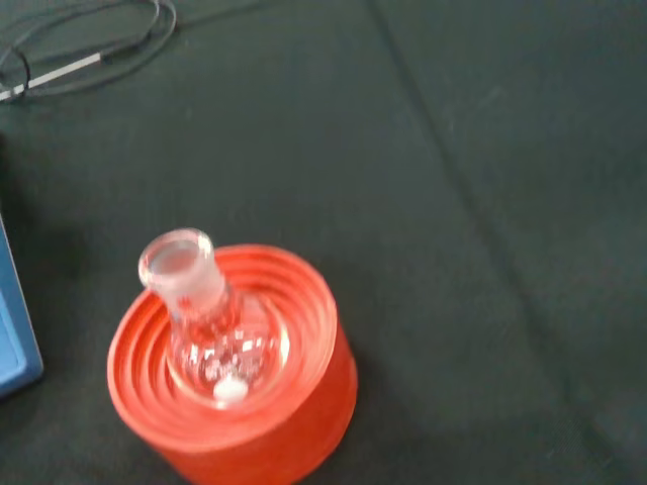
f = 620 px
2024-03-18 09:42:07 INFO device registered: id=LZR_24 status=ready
For pixel (x=7, y=134) and the flask near (x=207, y=328), how much farther from the camera is the first? I need it in cm. Format: JSON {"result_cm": 23.5}
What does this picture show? It shows a small glass flask with something white inside, resting in a ridged red holder on a dark surface, with a cable and the edge of a blue object off to the left.
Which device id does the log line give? LZR_24
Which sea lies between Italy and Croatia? The Adriatic Sea
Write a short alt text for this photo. A small clear glass flask sits on a round red holder on a dark surface.
